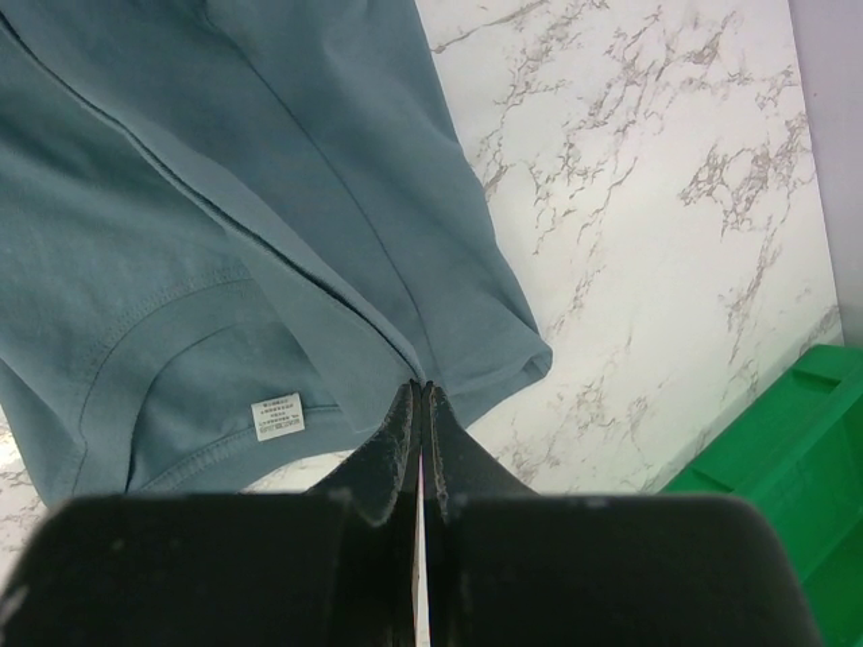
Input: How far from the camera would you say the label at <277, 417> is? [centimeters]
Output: 28.2 cm
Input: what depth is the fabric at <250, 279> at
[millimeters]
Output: 257 mm
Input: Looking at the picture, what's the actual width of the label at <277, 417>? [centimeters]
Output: 2.4 cm
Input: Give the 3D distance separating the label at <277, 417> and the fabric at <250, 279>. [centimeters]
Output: 7.6 cm
